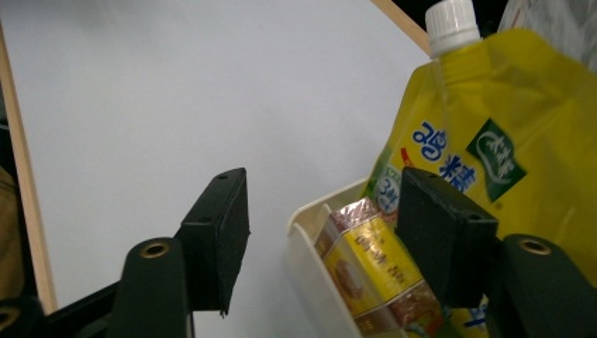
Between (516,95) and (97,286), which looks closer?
(516,95)

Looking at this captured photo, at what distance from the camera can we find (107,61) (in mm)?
346

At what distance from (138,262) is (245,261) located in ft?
0.67

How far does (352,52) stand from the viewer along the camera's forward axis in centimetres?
43.6

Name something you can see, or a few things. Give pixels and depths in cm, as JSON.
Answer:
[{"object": "pouch", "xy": [508, 141], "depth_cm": 12.3}, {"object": "yellow wrapped bar", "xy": [366, 262], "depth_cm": 15.5}]

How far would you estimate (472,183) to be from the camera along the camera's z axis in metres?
0.14

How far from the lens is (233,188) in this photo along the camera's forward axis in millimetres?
89

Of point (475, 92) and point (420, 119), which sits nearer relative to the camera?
point (475, 92)

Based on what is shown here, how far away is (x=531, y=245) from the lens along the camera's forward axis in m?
0.07

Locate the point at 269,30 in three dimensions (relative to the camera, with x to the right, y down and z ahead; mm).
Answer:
(-39, -197, 429)

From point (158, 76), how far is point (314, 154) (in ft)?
0.65

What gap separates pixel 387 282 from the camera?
5.92 inches

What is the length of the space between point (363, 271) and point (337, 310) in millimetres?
32

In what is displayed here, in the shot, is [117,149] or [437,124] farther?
[117,149]

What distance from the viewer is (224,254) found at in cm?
7.5

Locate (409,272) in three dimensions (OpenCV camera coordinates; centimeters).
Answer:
(5.6, 5.1, 15.3)

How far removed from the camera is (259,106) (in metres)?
0.35

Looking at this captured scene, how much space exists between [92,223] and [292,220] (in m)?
0.17
